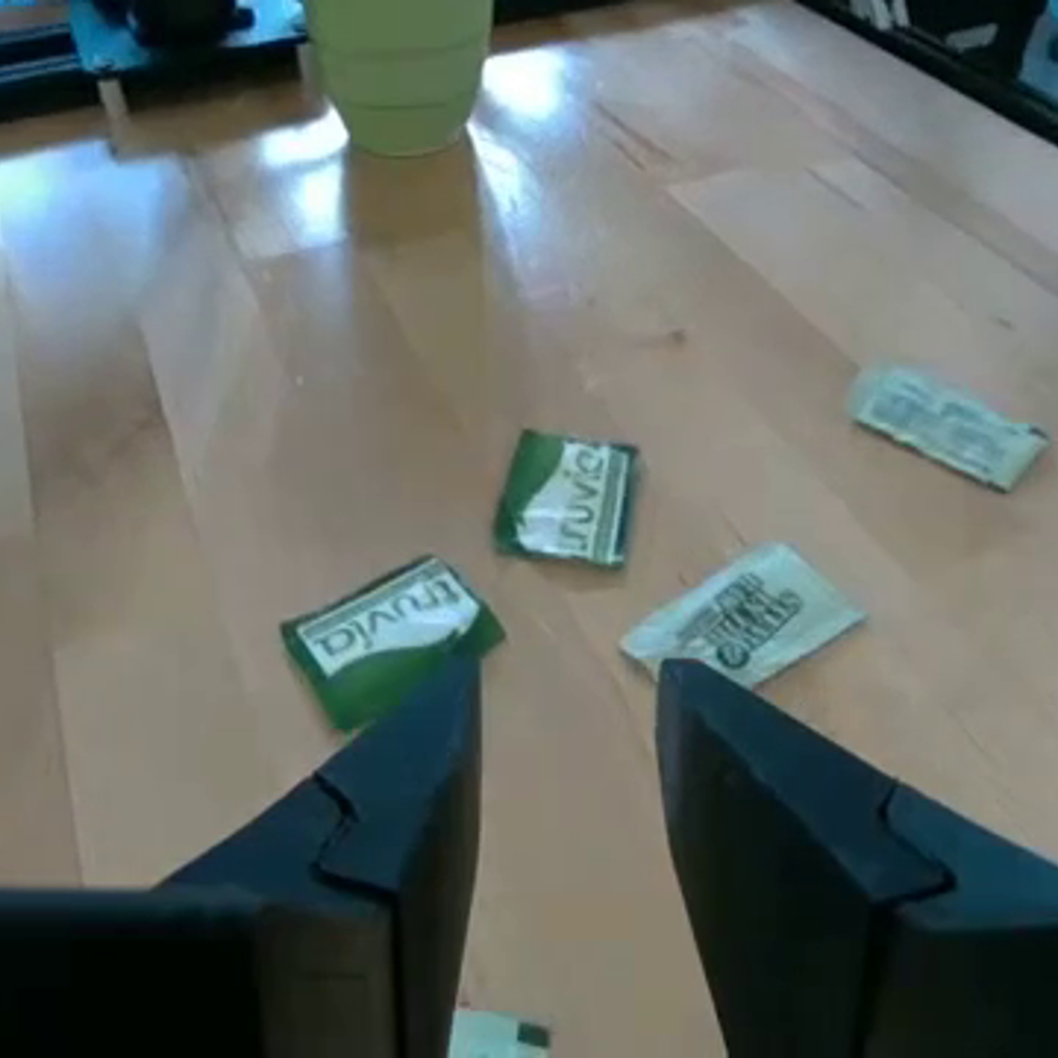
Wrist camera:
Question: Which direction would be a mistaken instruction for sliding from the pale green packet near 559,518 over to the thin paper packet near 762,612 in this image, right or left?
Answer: Left.

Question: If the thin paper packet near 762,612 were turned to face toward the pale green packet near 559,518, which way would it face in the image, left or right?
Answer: Left.

